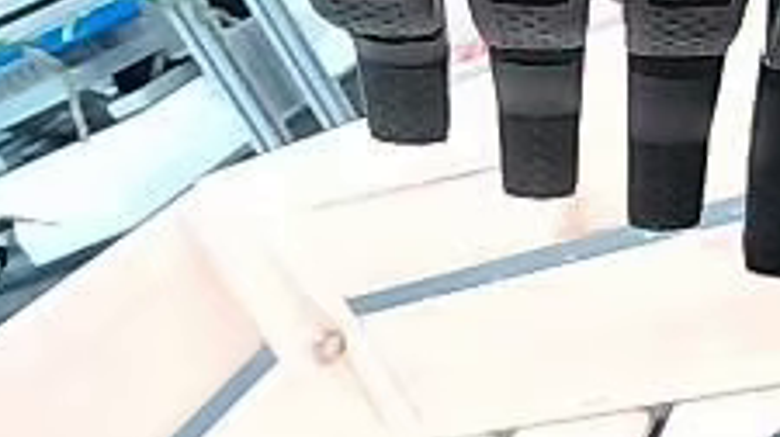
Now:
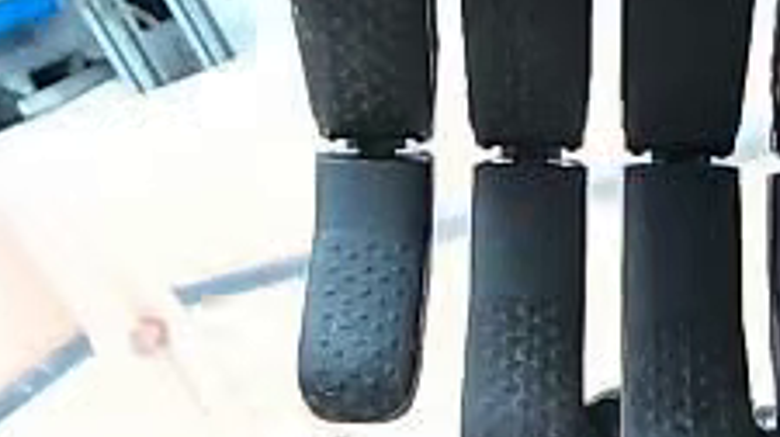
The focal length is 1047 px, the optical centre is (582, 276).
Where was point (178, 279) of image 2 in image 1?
[351, 290]
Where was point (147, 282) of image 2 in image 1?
[325, 296]
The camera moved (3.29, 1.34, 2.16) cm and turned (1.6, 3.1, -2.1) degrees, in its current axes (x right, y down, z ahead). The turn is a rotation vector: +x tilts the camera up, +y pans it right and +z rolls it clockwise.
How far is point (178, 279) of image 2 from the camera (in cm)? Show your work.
Match in image 1: (351, 290)
Lens distortion: small
With the camera's turn undone = (351, 290) rotated by (-1.6, -3.1, 2.1) degrees = (290, 310)
Parallax in x = 290 - 178 = 112 px
Pixels from centre = 290 - 582 = -292 px
Depth = (focal length * move right - pixels from centre * move ahead) / parallax = (1047 * 3.29 - (-292) * 2.16) / 112 = (3444.63 - (-630.72)) / 112 = 4075.35 / 112 = 36.4 cm
